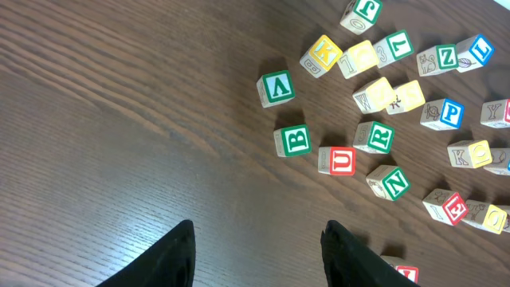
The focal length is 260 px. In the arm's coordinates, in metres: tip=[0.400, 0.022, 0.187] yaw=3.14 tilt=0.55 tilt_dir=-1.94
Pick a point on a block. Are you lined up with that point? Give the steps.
Block: pixel (319, 59)
Spot straight below the gripper: (218, 183)
Error right in the picture ≈ 0.103 m
Error up in the picture ≈ 0.135 m
Picture right, in the arm's axes = (cos(yaw), sin(yaw)) = (cos(3.14), sin(3.14)) = (-1.000, 0.002)
Picture up, in the arm's axes = (-sin(yaw), cos(yaw)) = (-0.002, -1.000)
Move = error right × picture right + error up × picture up = 0.103 × (-1.000, 0.002) + 0.135 × (-0.002, -1.000) = (-0.103, -0.135) m
New position = tip + move = (0.400, 0.022) + (-0.103, -0.135) = (0.297, -0.113) m
Length of the move = √((-0.103)² + (-0.135)²) = 0.170 m
Lined up (within 0.02 m)? 0.170 ≥ 0.02, so no
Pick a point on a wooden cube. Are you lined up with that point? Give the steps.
Wooden cube: pixel (386, 179)
Spot straight below the gripper: (218, 183)
Error right in the picture ≈ 0.185 m
Error up in the picture ≈ 0.005 m
Picture right, in the arm's axes = (cos(yaw), sin(yaw)) = (cos(3.14), sin(3.14)) = (-1.000, 0.002)
Picture up, in the arm's axes = (-sin(yaw), cos(yaw)) = (-0.002, -1.000)
Move = error right × picture right + error up × picture up = 0.185 × (-1.000, 0.002) + 0.005 × (-0.002, -1.000) = (-0.185, -0.005) m
New position = tip + move = (0.400, 0.022) + (-0.185, -0.005) = (0.215, 0.017) m
Length of the move = √((-0.185)² + (-0.005)²) = 0.185 m
Lined up (within 0.02 m)? 0.185 ≥ 0.02, so no
